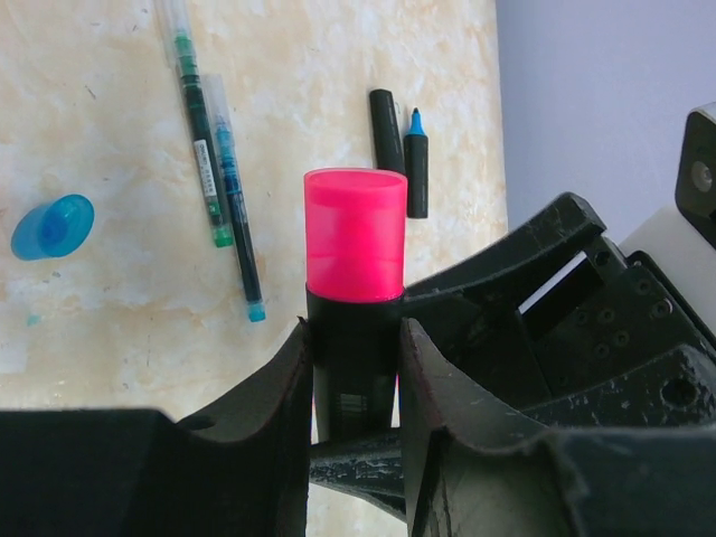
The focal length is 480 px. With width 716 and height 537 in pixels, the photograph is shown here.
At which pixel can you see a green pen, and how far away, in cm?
[195,123], 25.8 cm

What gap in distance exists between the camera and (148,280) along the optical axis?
240mm

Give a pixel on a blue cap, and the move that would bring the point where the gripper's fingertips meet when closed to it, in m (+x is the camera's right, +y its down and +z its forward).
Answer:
(53, 226), offset (-0.116, -0.035, 0.033)

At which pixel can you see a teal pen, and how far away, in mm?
[237, 225], 277 mm

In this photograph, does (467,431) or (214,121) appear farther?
(214,121)

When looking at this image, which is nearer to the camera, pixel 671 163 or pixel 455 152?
pixel 455 152

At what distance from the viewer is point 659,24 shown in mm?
579

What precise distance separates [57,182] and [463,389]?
20.0 centimetres

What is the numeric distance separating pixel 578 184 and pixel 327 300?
1.997ft

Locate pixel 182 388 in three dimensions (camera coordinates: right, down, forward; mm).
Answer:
(-92, 63, 253)

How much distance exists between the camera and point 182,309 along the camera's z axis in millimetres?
255

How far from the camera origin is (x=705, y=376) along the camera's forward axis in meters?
0.125

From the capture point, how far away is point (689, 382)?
12.4 centimetres

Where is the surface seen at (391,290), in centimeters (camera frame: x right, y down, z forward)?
(0.9, 0.6, 12.9)

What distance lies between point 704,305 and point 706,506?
14.5 cm

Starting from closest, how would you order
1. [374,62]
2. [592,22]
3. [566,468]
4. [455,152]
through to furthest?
1. [566,468]
2. [374,62]
3. [455,152]
4. [592,22]

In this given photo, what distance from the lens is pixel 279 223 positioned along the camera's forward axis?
0.312 m

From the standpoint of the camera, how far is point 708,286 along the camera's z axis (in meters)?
0.148

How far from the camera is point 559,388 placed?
16.9 centimetres

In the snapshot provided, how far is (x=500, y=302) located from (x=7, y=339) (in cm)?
19.6
